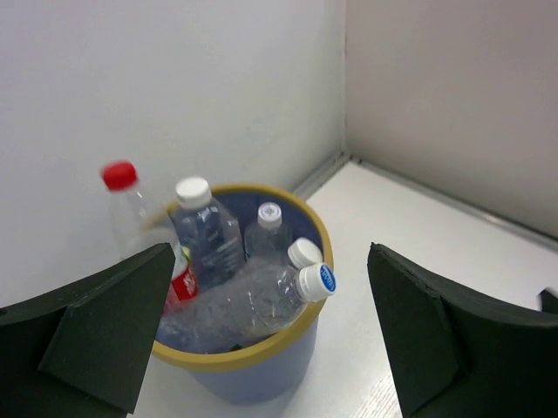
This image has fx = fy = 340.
> Which is closer to where the photo was taken from, the wide white cap seen at x=316, y=279 or the bin?
The wide white cap.
> How much is the width of the wide white cap seen at x=316, y=279?
1.4 inches.
> Camera distance of the bottle seen at x=142, y=225?
14.3 inches.
